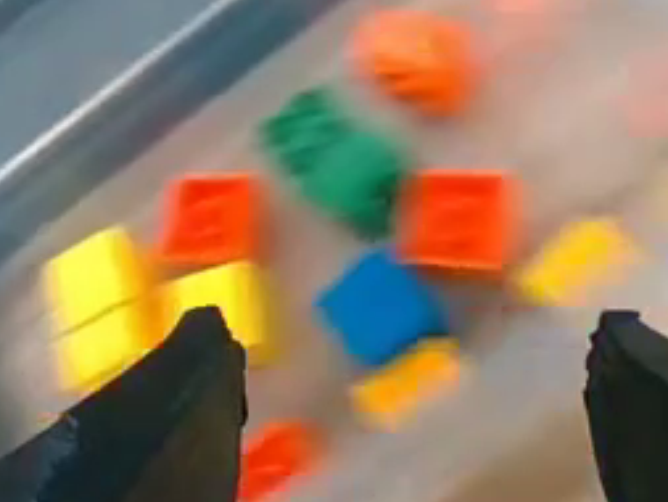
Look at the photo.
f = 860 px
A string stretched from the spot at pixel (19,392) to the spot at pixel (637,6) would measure 28.3 cm.
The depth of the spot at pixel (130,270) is 31.2 cm.
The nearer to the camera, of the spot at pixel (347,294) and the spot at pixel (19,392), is the spot at pixel (347,294).
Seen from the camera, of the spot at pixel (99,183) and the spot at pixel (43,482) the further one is the spot at pixel (99,183).
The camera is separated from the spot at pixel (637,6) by 30.1 cm.
